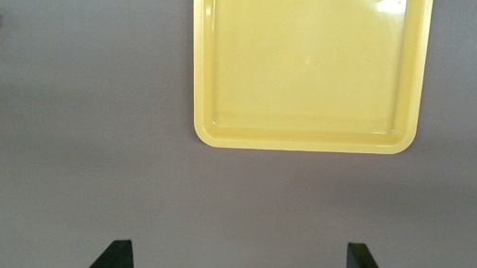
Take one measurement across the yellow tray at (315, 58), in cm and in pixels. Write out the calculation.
Real size ≈ 33.1 cm
Endpoints: (194, 53), (424, 63)
Size in pixels = √((424 − 194)² + (63 − 53)²) = 230 px
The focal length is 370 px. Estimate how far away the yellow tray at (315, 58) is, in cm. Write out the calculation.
Depth = focal length × real size / size in pixels = 370 × 33.1 / 230 = 53.2 cm
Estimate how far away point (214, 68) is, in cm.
55.3
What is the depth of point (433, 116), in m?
0.564
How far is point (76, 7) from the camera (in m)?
0.536
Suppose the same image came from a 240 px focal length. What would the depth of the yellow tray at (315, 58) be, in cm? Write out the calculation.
Depth = focal length × real size / size in pixels = 240 × 33.1 / 230 = 34.5 cm
